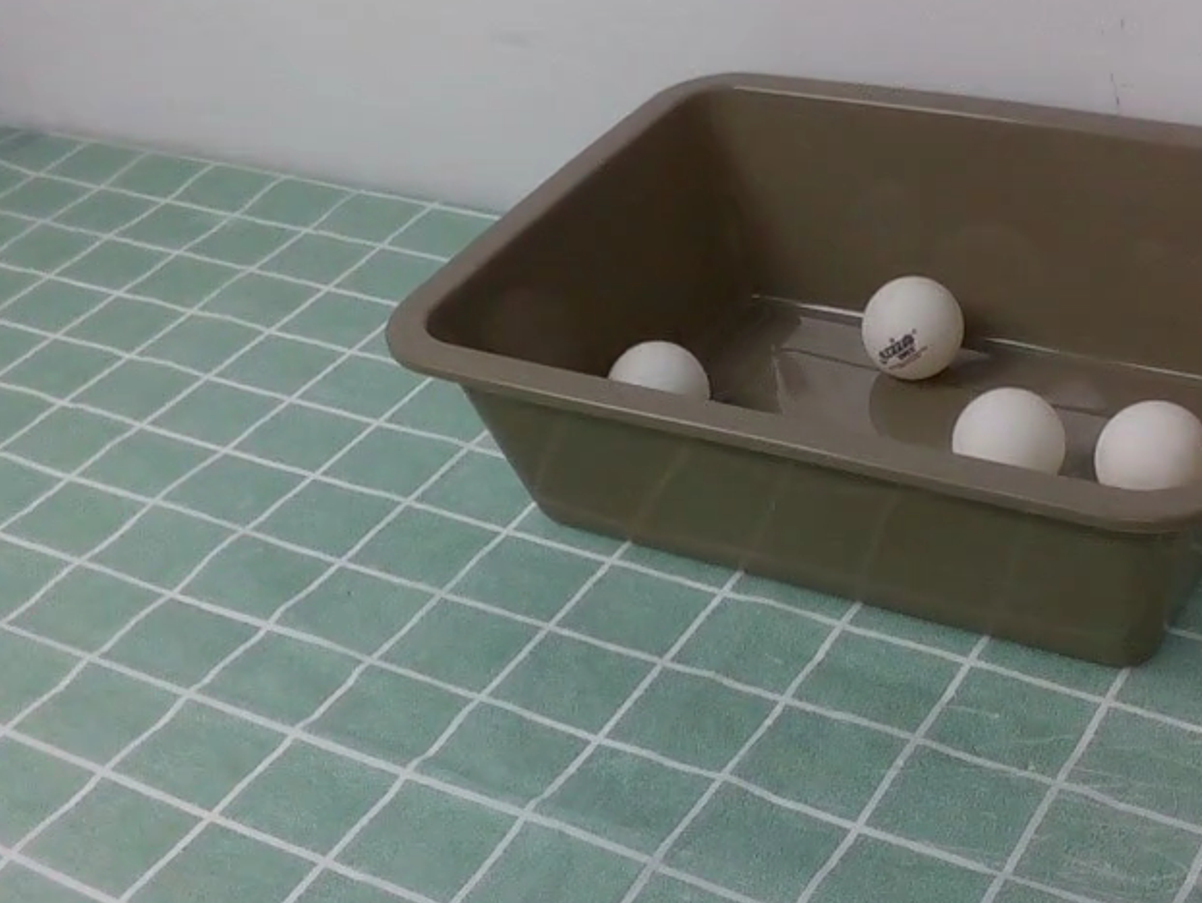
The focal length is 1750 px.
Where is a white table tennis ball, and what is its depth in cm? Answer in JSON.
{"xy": [909, 318], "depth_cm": 69.1}
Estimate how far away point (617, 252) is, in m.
0.708
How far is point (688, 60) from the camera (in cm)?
77.2
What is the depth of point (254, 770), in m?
0.584
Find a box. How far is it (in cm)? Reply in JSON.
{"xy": [1158, 254], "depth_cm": 67.5}
